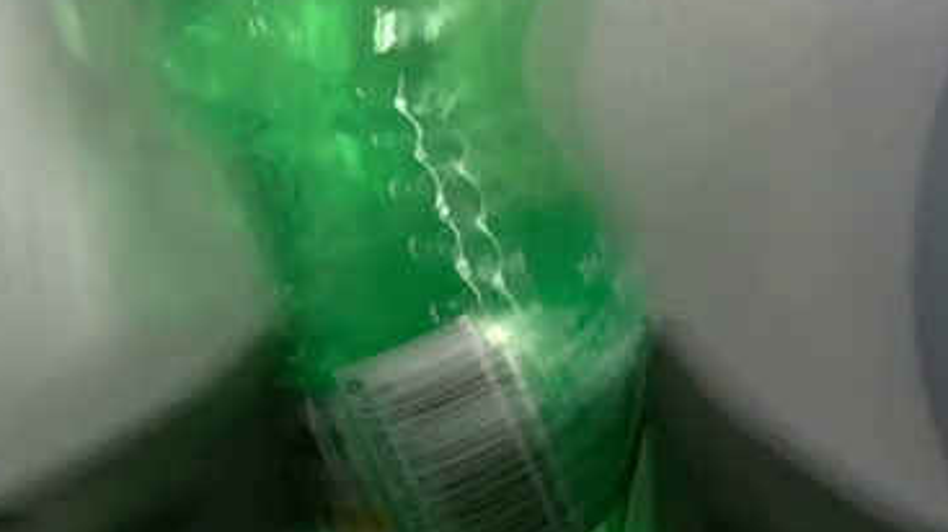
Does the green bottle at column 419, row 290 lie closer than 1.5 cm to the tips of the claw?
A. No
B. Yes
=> A.
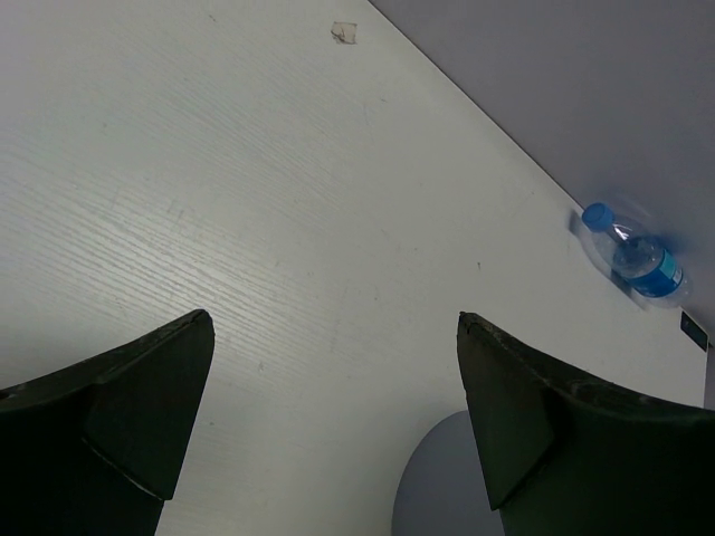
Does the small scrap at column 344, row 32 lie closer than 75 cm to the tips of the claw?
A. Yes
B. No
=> A.
